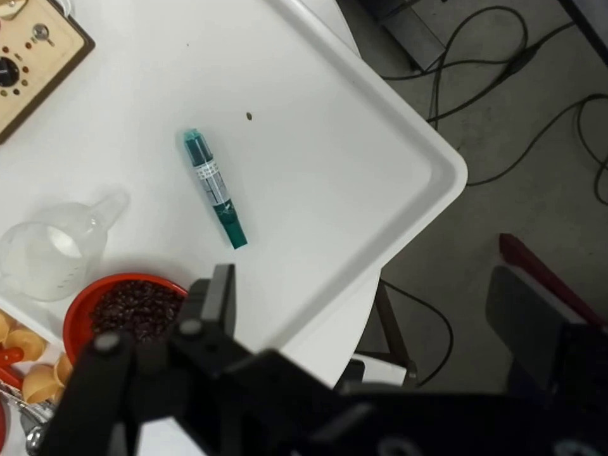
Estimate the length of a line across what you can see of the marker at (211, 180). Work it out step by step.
True span ~ 12.8 cm
Endpoints: (189, 130), (241, 245)
Span in pixels = sqrt((241 - 189)**2 + (245 - 130)**2) = 126 px
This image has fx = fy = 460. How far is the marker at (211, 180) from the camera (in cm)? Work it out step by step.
Distance = focal length * true span / span in pixels = 460 * 12.8 / 126 = 46.7 cm
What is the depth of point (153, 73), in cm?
46.0
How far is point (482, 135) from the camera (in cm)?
125.4
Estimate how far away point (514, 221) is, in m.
1.33
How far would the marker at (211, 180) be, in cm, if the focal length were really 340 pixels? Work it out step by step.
Distance = focal length * true span / span in pixels = 340 * 12.8 / 126 = 34.5 cm
